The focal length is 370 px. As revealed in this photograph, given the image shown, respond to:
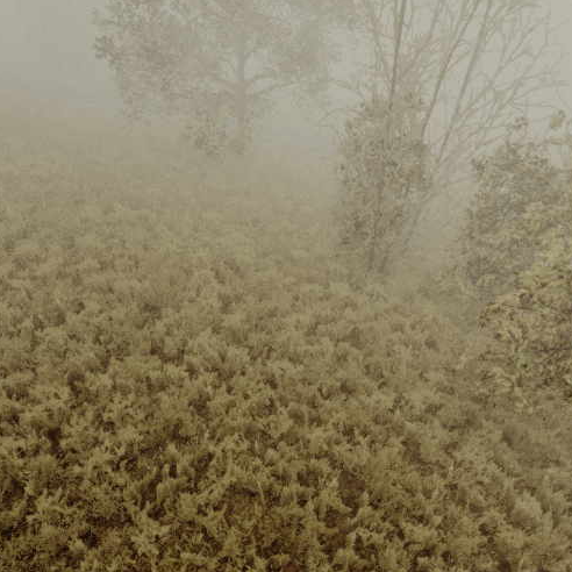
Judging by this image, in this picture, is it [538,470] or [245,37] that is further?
[245,37]

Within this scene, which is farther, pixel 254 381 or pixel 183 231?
pixel 183 231

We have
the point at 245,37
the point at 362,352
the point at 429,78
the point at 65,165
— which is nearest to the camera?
the point at 362,352

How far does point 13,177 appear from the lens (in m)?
12.8

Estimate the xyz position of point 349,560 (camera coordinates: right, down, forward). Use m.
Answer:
(0.76, 3.30, 4.19)

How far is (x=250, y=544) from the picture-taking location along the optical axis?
433 cm

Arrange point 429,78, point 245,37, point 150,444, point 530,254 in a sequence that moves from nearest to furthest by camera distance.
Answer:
point 150,444
point 530,254
point 429,78
point 245,37

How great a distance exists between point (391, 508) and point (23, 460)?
4.60 metres

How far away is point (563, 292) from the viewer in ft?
17.3

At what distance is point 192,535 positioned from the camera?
4368 mm

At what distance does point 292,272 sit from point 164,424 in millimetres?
5115

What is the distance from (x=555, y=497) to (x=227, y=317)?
617 centimetres

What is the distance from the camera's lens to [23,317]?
22.3 feet

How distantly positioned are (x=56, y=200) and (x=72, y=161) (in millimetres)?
4593

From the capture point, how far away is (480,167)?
8.19 meters

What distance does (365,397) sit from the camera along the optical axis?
595cm

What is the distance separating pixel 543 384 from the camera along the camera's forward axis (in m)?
5.27

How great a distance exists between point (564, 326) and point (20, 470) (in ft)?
24.3

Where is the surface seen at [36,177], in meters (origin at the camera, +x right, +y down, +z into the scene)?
(-8.20, -3.53, 13.18)

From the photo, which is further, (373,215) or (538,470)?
(373,215)

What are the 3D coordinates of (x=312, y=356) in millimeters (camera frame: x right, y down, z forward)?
(532, 1404, 7212)

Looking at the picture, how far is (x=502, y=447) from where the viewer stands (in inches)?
219

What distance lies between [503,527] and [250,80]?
18.3m
